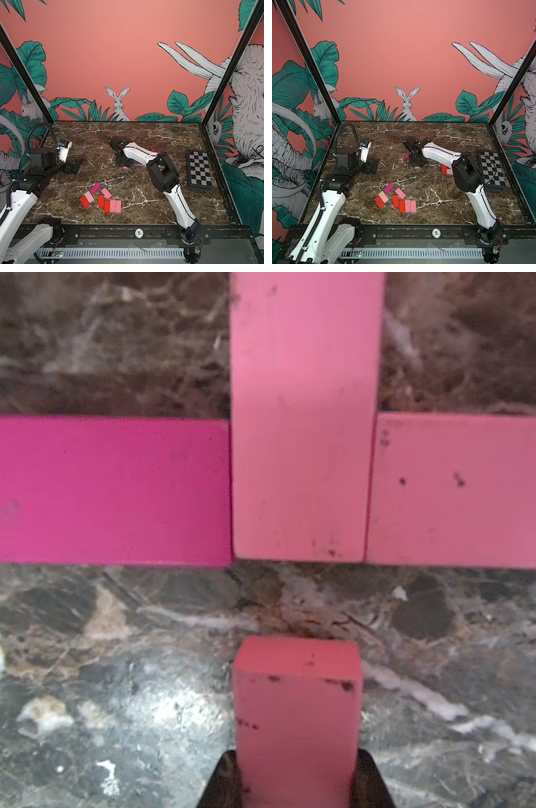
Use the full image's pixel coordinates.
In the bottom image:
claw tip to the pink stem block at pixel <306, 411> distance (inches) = 3.3
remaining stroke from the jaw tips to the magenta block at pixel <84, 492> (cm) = 0.9
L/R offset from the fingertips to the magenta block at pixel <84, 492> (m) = left by 0.044
